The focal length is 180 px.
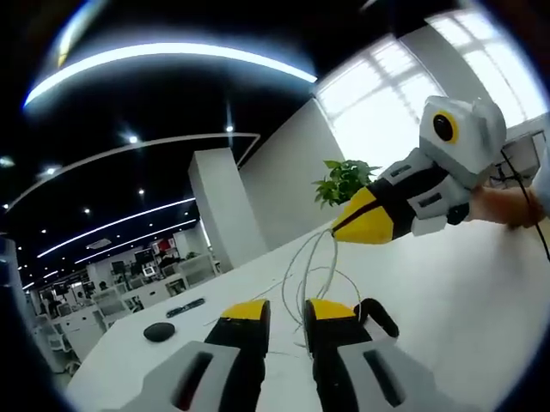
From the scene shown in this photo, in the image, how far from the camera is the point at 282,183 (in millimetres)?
2923

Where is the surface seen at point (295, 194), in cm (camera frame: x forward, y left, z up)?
(278.1, -17.9, 32.8)

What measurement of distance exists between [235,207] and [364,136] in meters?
1.990

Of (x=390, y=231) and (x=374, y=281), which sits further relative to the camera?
(x=374, y=281)

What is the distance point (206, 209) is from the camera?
8.140 feet

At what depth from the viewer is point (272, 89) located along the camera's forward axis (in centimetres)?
197.8

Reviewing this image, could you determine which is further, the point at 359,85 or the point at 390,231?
the point at 359,85

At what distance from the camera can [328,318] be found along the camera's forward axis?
0.082 metres

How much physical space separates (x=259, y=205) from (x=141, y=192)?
2590 mm

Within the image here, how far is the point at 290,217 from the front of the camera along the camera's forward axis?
2954 mm

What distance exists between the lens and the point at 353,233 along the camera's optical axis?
0.453 feet

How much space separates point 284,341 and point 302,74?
232.8 cm

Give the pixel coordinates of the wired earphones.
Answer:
(311, 262)

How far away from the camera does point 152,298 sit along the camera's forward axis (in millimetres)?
1368

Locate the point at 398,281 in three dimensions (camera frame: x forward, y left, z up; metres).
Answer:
(0.206, -0.162, -0.094)

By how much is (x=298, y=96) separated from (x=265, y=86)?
0.571 m

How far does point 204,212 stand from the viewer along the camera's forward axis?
253.8 cm

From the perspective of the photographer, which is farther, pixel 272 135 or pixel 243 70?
pixel 272 135
